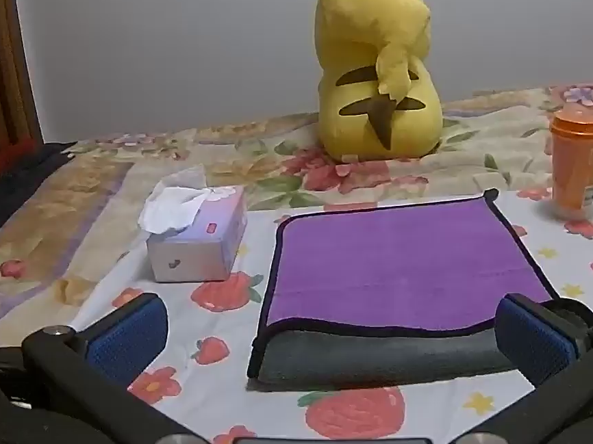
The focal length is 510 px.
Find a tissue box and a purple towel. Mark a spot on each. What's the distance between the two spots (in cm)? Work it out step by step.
Tissue box: pixel (202, 251), depth ~ 53.3 cm
Purple towel: pixel (438, 267), depth ~ 53.5 cm
Gap across the image ~ 25.4 cm
Depth gap = 53.5 - 53.3 = 0.2 cm
Distance = sqrt(gap across the image**2 + depth gap**2) = sqrt(25.4**2 + 0.2**2) = 25.4 cm
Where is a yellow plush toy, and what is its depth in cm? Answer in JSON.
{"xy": [377, 94], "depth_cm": 84.5}
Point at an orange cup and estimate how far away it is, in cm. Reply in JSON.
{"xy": [578, 131], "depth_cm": 56.1}
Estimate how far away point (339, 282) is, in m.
0.523
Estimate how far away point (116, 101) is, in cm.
184.5
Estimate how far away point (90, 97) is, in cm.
183.3
